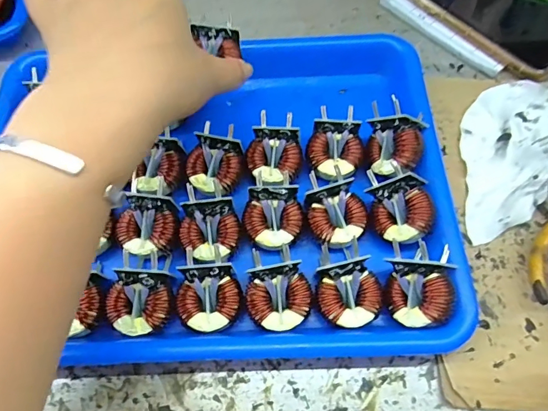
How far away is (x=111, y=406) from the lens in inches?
10.56

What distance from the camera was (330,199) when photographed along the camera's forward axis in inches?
11.75

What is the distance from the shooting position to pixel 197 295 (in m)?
0.275

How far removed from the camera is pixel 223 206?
0.295 m

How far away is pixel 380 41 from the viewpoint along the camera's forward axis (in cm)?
35.4

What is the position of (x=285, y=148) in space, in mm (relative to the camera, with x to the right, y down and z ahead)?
(9, -42, 319)

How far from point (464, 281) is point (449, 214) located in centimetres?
4.6

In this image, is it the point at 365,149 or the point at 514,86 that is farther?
the point at 514,86

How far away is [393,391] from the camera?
26.7 cm

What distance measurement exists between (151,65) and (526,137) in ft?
0.910

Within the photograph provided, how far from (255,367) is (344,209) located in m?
0.118

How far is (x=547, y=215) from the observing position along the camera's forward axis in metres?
0.308

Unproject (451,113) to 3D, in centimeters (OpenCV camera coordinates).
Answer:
(14.4, -7.5, 35.5)

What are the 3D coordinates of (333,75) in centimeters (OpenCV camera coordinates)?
(5.0, -10.9, 36.7)

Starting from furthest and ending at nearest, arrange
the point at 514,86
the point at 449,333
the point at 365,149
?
the point at 514,86 → the point at 365,149 → the point at 449,333

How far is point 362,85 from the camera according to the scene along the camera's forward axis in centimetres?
35.8

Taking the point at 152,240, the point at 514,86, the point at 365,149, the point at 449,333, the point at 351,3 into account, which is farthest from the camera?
the point at 351,3

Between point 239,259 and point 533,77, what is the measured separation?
0.941ft

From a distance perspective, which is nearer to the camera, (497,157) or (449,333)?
(449,333)

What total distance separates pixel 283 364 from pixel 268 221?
9.3 centimetres

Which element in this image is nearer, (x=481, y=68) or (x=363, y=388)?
(x=363, y=388)

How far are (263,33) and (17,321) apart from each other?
324 mm

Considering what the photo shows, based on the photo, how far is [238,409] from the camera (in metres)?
0.265
